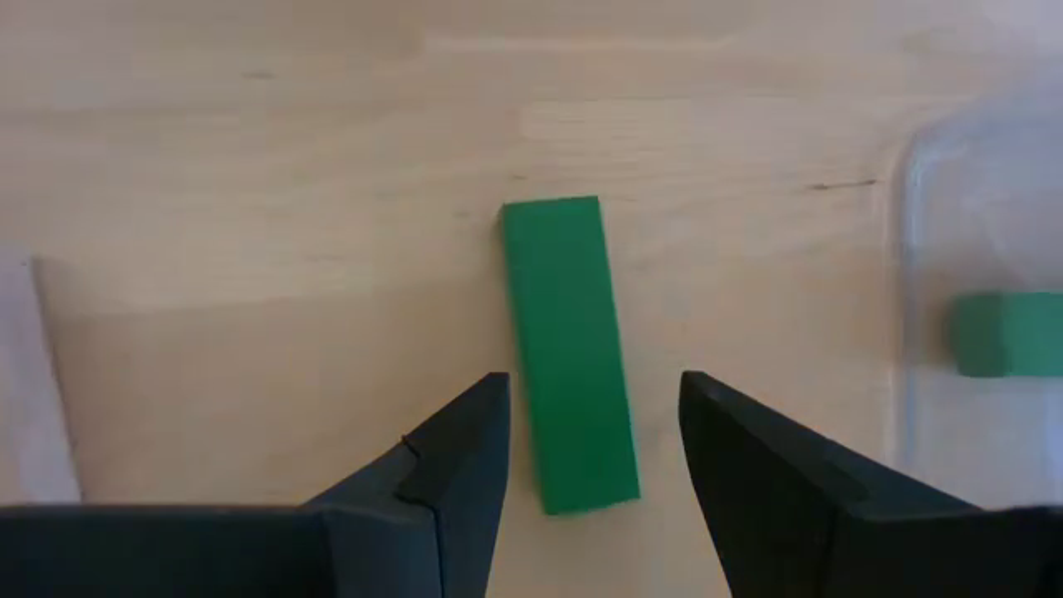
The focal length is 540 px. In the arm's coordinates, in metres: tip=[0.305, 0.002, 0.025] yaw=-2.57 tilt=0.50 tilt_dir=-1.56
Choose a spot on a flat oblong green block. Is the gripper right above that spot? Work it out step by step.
Flat oblong green block: at (570, 352)
Going straight down, the gripper lands at: (571, 393)
Error right in the image ≈ 0.000 m
Error up in the image ≈ 0.009 m
Image right, in the arm's axes = (cos(yaw), sin(yaw)) = (cos(-2.57), sin(-2.57)) = (-0.841, -0.541)
Image up, in the arm's axes = (-sin(yaw), cos(yaw)) = (0.541, -0.841)
Move = error right × image right + error up × image up = 0.000 × (-0.841, -0.541) + 0.009 × (0.541, -0.841) = (0.005, -0.008) m
Target = tip + move = (0.305, 0.002) + (0.005, -0.008) = (0.310, -0.006) m
Distance to move = √(0.005² + (-0.008)²) = 0.009 m
Lined up (within 0.02 m)? 0.009 < 0.02, so yes
